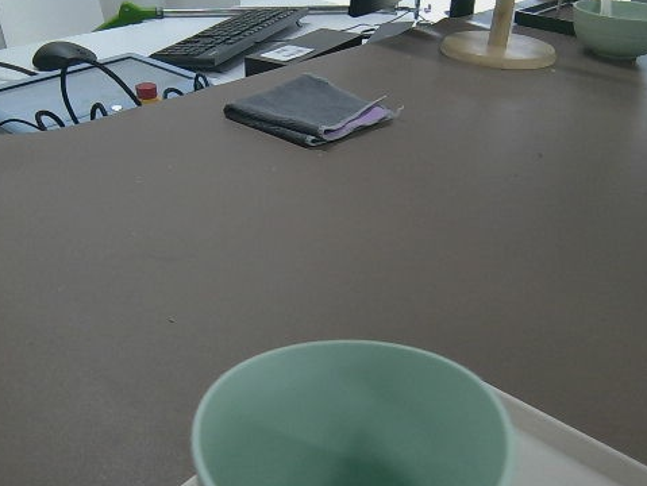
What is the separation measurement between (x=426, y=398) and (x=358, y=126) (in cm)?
45.6

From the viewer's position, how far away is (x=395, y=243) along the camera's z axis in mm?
422

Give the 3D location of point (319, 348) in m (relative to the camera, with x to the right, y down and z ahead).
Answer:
(-0.001, 0.027, 0.162)

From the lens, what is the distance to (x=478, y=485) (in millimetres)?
141

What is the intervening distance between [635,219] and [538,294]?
0.140 m

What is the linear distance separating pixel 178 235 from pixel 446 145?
10.60 inches

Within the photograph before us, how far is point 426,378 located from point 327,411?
0.028 m

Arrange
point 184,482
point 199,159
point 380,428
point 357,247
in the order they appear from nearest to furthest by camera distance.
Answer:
point 380,428
point 184,482
point 357,247
point 199,159

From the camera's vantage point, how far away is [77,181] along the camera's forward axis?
0.483m

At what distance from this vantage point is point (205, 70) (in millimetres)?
1076

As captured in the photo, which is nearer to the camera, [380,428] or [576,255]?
[380,428]

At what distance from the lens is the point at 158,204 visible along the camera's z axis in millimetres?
456

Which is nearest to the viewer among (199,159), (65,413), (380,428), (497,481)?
(497,481)

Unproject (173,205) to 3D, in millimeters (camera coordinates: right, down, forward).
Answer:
(-109, -27, 454)

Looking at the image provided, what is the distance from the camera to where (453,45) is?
32.97 inches

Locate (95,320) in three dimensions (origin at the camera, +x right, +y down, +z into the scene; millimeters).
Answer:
(-125, 42, 339)

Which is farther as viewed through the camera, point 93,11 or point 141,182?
point 93,11

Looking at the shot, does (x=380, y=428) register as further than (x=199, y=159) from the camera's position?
No

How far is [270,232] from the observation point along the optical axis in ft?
1.403

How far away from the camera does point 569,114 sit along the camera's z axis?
656mm

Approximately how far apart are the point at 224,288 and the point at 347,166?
0.644 feet

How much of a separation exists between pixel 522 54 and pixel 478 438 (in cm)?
75.4

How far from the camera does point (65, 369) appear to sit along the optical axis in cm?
30.6
